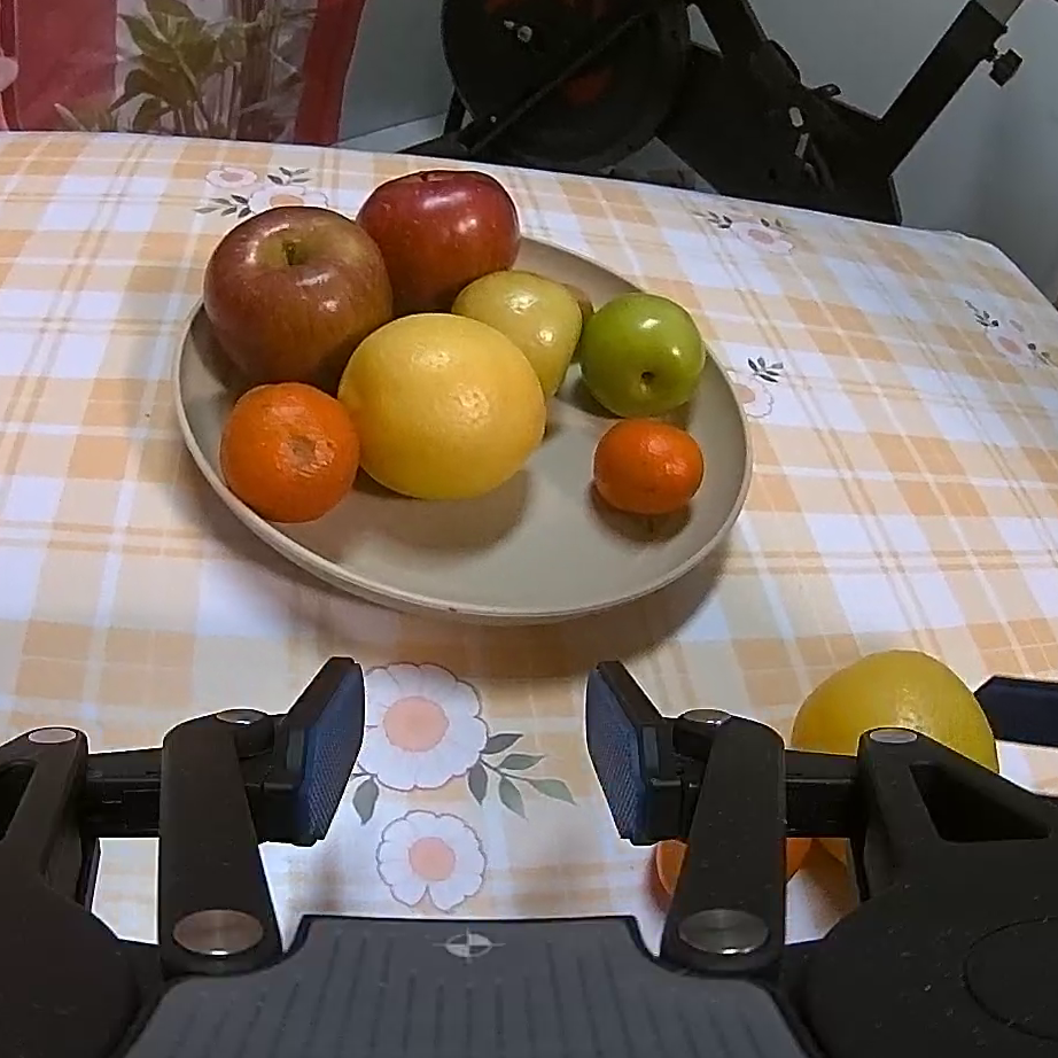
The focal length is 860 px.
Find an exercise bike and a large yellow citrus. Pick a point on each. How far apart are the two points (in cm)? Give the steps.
Exercise bike: pixel (574, 59), depth ≈ 126.4 cm
Large yellow citrus: pixel (445, 406), depth ≈ 23.7 cm
Difference in the image plane ≈ 67.7 cm
Depth difference = 126.4 − 23.7 = 102.7 cm
Distance = √(difference in the image plane² + depth difference²) = √(67.7² + 102.7²) = 123.0 cm
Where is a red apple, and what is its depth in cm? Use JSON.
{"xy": [445, 230], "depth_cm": 29.2}
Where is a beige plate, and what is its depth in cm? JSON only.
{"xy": [535, 551], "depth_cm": 26.6}
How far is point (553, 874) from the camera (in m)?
0.20
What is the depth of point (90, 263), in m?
0.34
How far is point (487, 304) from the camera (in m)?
0.28
